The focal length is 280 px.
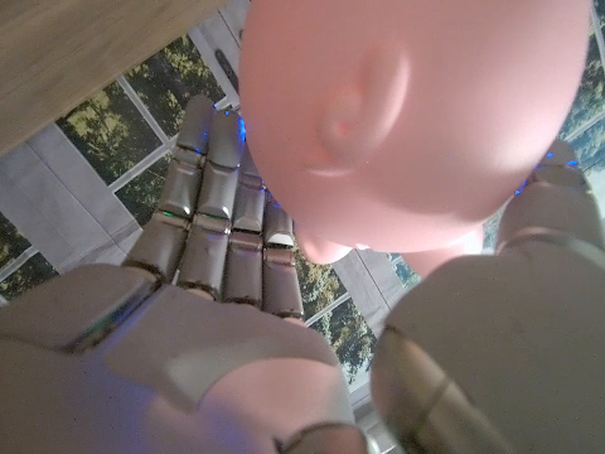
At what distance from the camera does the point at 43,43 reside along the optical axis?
258 mm

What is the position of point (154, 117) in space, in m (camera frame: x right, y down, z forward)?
(-0.228, -0.154, 0.429)

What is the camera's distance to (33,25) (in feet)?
0.773

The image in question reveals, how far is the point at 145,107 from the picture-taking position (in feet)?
1.388

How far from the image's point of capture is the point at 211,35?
422 mm

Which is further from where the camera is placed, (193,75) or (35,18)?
(193,75)

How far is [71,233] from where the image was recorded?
1.430 ft

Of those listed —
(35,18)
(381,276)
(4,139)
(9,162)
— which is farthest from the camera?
(381,276)

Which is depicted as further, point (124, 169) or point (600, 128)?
point (600, 128)

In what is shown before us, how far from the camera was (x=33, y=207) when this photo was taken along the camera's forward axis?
419 millimetres

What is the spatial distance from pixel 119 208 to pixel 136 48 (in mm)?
218

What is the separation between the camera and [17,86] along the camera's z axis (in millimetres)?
284

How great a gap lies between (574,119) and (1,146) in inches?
36.92

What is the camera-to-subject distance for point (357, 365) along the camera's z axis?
2.007 ft

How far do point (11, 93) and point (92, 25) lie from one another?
11.2 cm

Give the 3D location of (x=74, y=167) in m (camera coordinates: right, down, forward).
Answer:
(-0.347, -0.084, 0.418)

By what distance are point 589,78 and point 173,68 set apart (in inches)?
28.71
